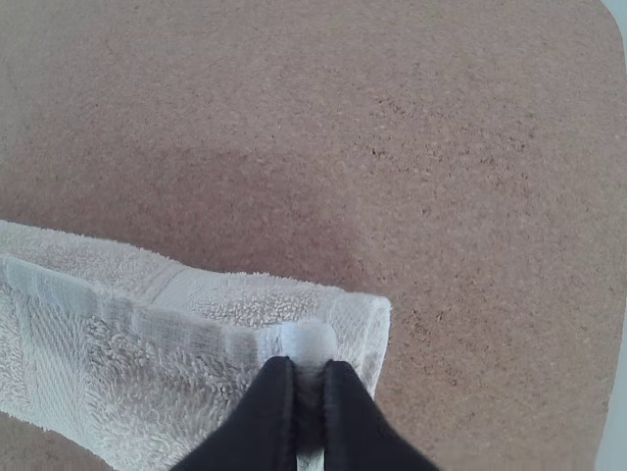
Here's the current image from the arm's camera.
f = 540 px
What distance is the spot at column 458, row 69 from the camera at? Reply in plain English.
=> Approximately 24.4 cm.
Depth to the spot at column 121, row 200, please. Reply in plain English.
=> The camera is 25.8 cm from the spot at column 121, row 200.
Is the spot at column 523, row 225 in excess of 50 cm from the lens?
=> no
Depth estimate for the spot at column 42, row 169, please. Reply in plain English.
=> About 27.0 cm.
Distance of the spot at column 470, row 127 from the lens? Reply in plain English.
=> Maybe 23.8 cm.
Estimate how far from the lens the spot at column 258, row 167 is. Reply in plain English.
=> Approximately 24.9 cm.
